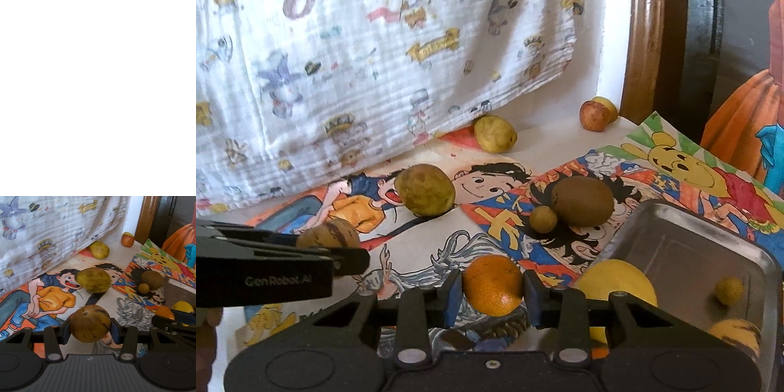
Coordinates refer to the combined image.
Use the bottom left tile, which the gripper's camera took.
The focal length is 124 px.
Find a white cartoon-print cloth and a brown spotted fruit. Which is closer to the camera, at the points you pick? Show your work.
White cartoon-print cloth: pixel (31, 224), depth ≈ 15.6 cm
Brown spotted fruit: pixel (90, 323), depth ≈ 12.5 cm
Depths: 12.5 < 15.6
Answer: brown spotted fruit
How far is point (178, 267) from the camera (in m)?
0.484
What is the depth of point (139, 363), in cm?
5.3
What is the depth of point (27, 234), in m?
0.161
